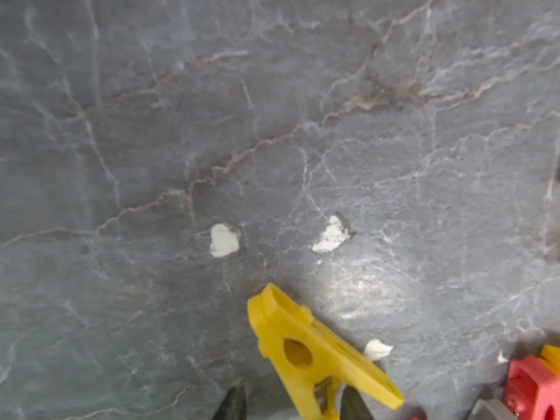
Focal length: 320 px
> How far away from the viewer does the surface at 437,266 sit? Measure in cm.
9.5
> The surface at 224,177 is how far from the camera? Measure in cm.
7.9
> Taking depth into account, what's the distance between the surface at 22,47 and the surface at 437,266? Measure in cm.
11.5
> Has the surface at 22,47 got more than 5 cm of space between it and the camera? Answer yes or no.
yes
